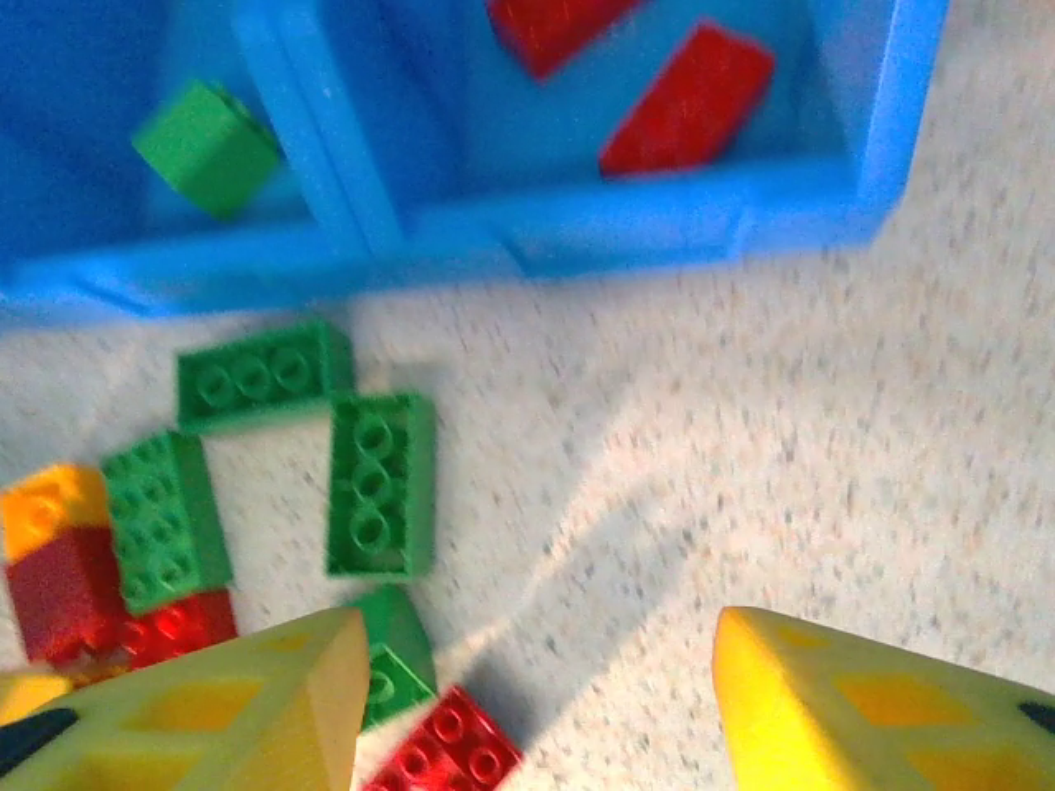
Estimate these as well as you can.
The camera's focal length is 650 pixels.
Seen from the wrist camera, is moving the red lego at x=709, y=89 toward the green brick at x=170, y=544 a move to the right or to the left? Left.
In the image, to move the red lego at x=709, y=89 to the green brick at x=170, y=544, is the direction down or up? Down.
